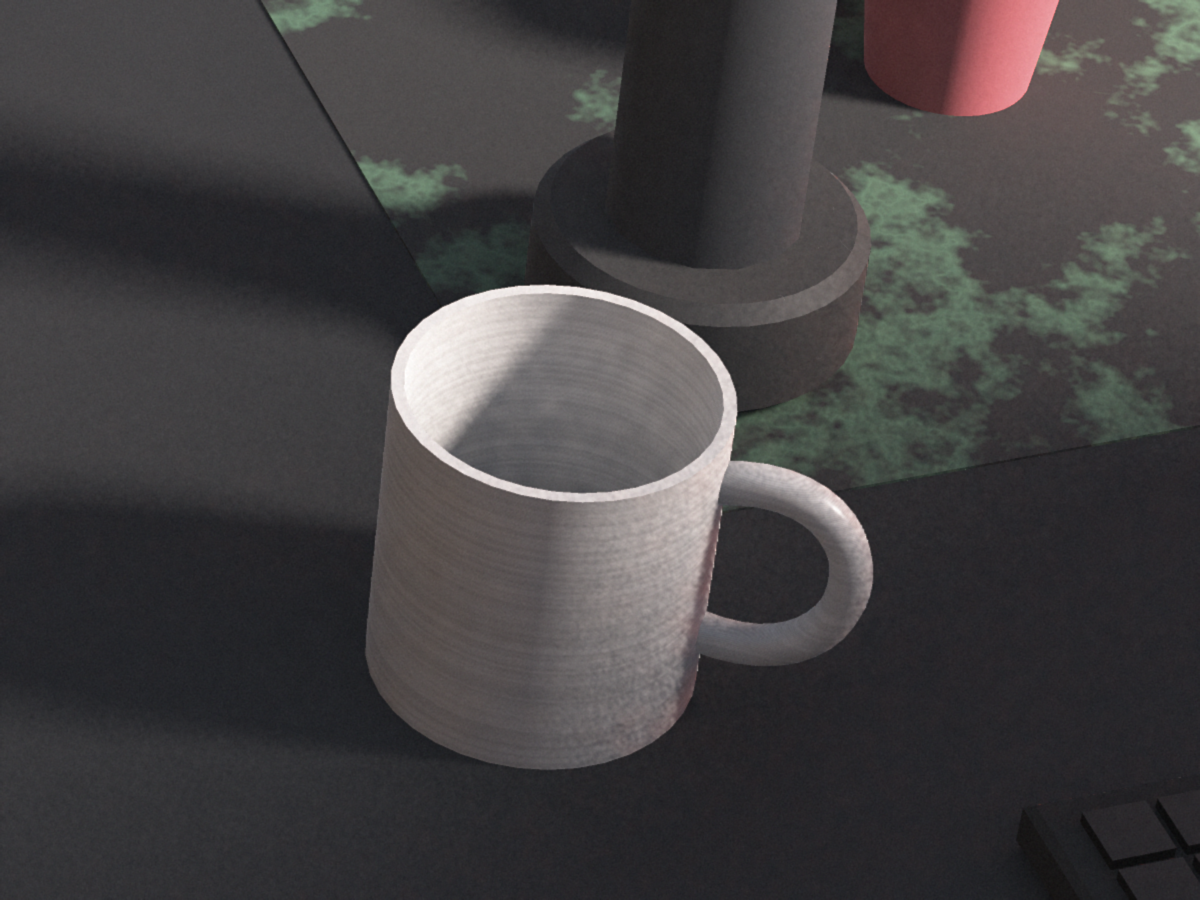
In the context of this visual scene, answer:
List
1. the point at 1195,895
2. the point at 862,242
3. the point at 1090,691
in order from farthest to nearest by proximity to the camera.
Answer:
the point at 862,242 > the point at 1090,691 > the point at 1195,895

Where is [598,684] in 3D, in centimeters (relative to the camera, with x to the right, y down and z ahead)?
(0.0, 5.3, 108.0)

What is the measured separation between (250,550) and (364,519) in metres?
0.03

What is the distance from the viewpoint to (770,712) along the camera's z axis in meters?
1.12

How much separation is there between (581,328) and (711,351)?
0.04 metres

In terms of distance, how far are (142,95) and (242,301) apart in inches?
3.65

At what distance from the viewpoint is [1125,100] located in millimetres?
1329

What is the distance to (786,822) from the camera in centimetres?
108.8

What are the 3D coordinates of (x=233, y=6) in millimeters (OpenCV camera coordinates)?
(-101, -122, 1321)

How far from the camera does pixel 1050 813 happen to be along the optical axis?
1079 millimetres

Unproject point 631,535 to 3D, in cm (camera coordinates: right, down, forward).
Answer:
(0.7, 1.9, 105.4)

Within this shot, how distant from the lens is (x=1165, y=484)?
119.9 centimetres

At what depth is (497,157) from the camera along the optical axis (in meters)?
1.28

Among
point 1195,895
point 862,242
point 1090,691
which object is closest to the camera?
point 1195,895

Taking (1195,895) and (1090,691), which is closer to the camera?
(1195,895)

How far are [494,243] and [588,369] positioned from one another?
139 millimetres

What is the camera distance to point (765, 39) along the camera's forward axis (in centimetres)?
114.7

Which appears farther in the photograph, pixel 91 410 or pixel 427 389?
pixel 91 410

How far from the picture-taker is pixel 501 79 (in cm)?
130.6

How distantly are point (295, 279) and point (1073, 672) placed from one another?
231 millimetres

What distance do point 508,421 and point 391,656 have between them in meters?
0.07

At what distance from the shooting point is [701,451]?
1.10 metres

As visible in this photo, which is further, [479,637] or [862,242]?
[862,242]
